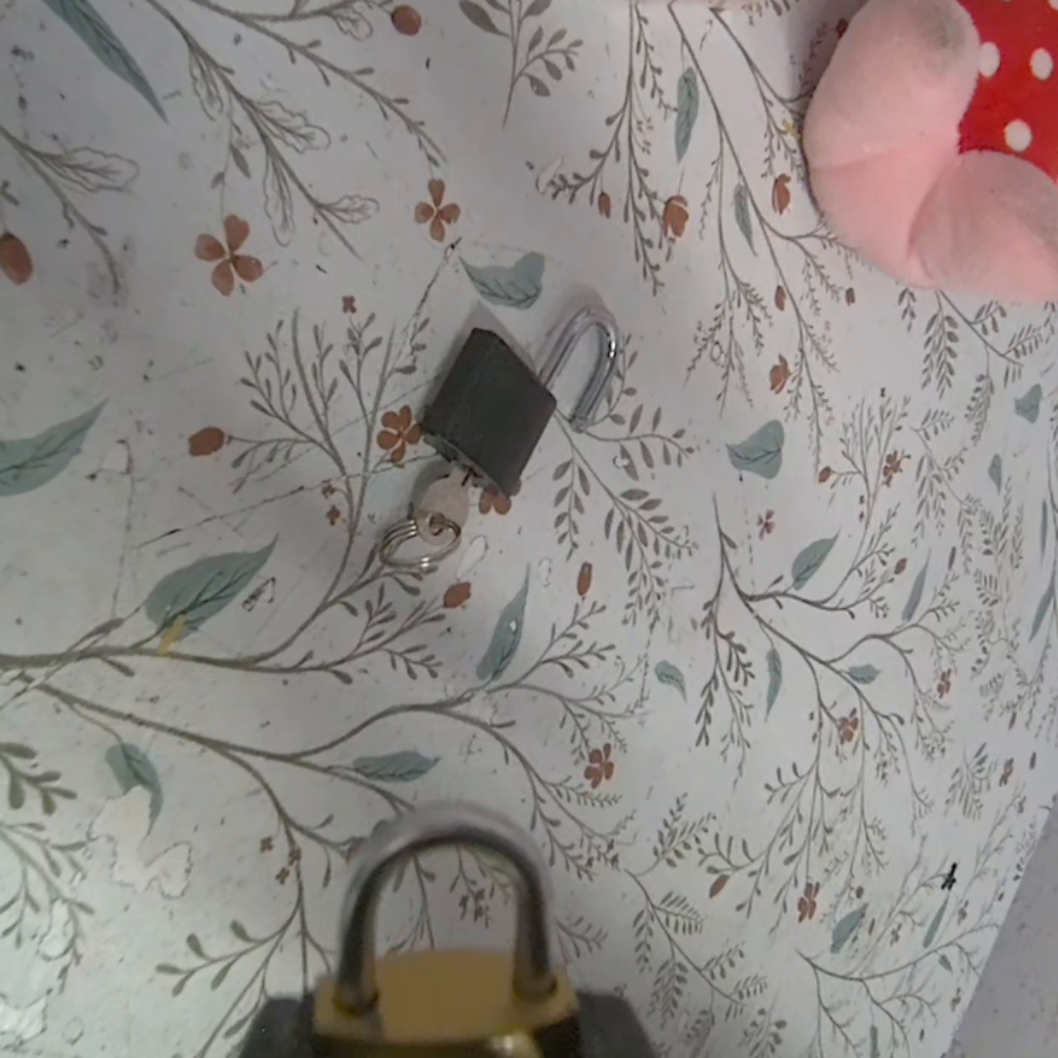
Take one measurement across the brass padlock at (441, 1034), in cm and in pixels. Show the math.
Physical size: about 2.1 cm
Edge pixels: (314, 1034), (540, 1034)
Apparent size = 540 - 314 = 226 px
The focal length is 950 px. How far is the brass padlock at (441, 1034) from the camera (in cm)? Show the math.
Depth = focal length * physical size / apparent size = 950 * 2.1 / 226 = 8.8 cm
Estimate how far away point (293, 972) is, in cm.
24.3
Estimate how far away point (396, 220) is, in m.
0.219
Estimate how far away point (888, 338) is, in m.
0.368
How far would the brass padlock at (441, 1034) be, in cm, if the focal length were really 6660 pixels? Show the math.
Depth = focal length * physical size / apparent size = 6660 * 2.1 / 226 = 61.9 cm
